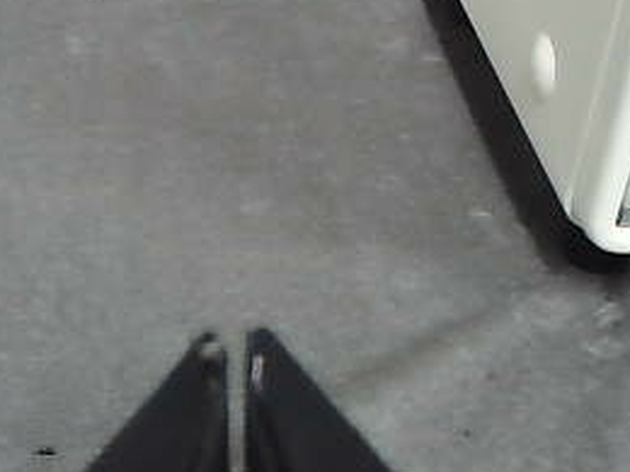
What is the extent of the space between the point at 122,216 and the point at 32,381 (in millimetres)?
67

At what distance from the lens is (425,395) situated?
282 mm

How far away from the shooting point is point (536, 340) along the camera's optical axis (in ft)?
0.981

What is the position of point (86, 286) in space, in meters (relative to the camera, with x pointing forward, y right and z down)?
(0.300, -0.062, 0.014)

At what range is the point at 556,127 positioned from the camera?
0.298m

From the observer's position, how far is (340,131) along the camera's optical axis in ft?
1.208

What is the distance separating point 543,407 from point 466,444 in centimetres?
2.4

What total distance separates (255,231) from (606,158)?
103mm

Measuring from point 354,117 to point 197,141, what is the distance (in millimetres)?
56

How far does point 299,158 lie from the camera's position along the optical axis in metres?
0.355

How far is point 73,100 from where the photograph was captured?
369mm

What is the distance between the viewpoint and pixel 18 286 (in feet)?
0.975

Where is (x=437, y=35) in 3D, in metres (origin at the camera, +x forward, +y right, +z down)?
(0.426, 0.048, -0.078)

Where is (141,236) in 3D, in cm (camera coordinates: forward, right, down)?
(31.8, -5.0, 0.0)

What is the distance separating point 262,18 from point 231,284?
0.156 metres

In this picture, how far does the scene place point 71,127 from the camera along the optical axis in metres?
0.357

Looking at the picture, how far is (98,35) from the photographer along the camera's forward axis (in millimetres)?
406

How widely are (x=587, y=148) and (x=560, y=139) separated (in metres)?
0.016
